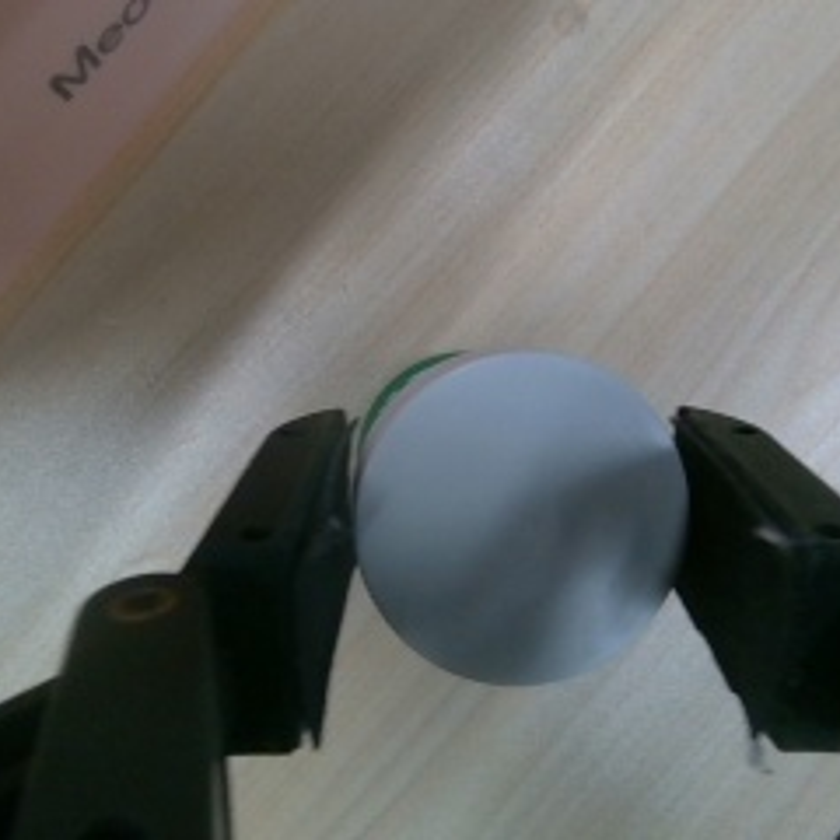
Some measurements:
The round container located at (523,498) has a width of 3.9 cm.
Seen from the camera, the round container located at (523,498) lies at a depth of 8.8 cm.
